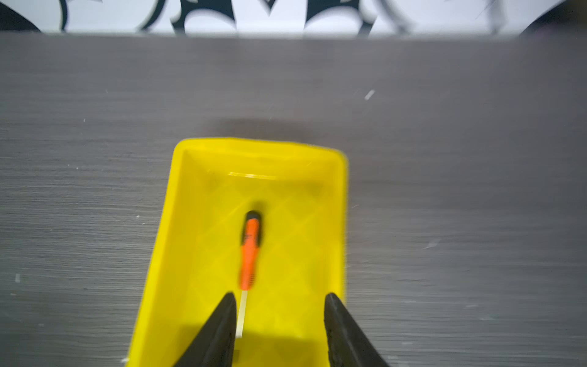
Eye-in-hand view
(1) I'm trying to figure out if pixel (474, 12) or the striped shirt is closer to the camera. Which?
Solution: No striped shirt in view.
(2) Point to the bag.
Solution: Not in this picture.
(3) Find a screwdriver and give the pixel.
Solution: (251, 251)
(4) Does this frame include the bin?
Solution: Yes.
